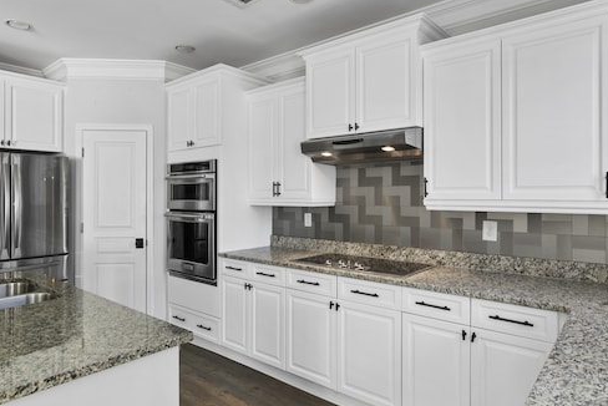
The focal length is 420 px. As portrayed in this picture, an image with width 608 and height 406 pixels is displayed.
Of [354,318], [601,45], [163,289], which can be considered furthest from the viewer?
[163,289]

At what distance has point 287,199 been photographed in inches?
135

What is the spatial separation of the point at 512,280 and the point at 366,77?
1.53m

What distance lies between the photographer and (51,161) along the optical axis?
3.65 meters

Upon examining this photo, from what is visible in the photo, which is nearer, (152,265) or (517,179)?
(517,179)

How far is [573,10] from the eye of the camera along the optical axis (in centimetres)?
210

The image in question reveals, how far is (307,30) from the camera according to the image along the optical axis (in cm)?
330

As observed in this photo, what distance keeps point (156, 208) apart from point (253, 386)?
6.46 ft

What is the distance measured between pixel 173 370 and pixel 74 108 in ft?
11.4

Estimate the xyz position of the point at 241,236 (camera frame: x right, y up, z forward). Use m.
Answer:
(-0.56, -0.29, 3.67)

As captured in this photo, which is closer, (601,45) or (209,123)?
(601,45)

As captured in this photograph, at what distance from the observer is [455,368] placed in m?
2.19

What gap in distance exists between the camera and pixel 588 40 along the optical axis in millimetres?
2076

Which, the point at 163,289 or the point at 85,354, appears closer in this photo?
the point at 85,354

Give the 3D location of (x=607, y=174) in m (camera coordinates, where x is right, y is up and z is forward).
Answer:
(1.46, 0.14, 2.03)

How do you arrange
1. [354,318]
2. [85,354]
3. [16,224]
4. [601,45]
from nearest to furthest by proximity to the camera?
1. [85,354]
2. [601,45]
3. [354,318]
4. [16,224]

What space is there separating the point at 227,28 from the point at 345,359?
2603 mm

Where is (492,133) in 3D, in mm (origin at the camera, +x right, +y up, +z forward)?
(1061, 391, 2363)

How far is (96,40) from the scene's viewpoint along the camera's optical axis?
11.4 ft

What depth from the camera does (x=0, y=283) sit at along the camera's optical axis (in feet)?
6.84

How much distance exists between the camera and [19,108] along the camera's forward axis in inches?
145

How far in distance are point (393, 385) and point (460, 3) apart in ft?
8.10

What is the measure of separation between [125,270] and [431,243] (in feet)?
9.28
